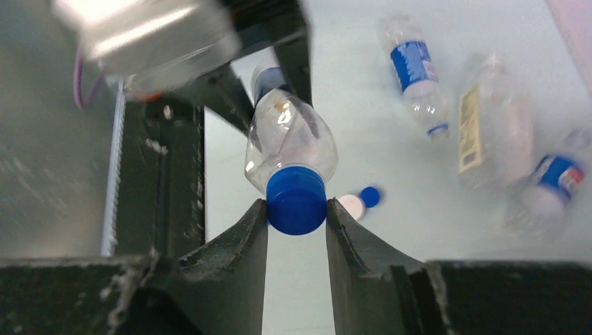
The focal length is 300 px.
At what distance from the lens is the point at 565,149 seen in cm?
49.8

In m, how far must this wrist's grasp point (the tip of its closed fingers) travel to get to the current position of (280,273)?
0.29

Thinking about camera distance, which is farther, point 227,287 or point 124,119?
point 124,119

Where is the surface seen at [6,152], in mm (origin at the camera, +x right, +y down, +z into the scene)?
(-422, -22, 430)

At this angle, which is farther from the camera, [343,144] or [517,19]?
[517,19]

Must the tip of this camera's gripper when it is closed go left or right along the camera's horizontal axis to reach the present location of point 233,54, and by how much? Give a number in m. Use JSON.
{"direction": "left", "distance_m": 0.021}

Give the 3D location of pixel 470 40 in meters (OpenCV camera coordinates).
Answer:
(0.330, -0.245, 0.573)

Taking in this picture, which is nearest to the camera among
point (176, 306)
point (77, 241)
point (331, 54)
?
point (176, 306)

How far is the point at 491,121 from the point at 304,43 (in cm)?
41.1

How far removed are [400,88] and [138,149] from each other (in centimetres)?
43.8

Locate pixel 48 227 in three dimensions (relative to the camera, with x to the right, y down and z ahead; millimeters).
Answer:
(-338, 81, 401)

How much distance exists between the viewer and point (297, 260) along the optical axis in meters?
0.42

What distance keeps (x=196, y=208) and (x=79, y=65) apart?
31.5 centimetres

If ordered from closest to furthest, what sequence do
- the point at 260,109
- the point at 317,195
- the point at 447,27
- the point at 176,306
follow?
1. the point at 176,306
2. the point at 317,195
3. the point at 260,109
4. the point at 447,27

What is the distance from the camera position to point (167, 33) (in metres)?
0.09

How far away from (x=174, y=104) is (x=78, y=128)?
0.14 m

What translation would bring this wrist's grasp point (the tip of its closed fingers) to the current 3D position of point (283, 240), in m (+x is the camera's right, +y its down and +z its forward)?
(-0.021, 0.085, 0.275)

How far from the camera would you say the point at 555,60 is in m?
0.58

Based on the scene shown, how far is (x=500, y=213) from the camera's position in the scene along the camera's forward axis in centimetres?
46.3

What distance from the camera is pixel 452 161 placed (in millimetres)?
484

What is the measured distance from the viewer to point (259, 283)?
98mm

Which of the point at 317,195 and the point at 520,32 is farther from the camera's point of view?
the point at 520,32

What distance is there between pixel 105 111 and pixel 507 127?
61.3 cm

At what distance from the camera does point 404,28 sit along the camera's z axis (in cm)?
50.7

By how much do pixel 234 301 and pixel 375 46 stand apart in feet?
1.86

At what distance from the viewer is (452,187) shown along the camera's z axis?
1.542 ft

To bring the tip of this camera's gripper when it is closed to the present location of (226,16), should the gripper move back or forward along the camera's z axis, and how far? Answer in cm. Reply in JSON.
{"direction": "back", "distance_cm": 5.5}
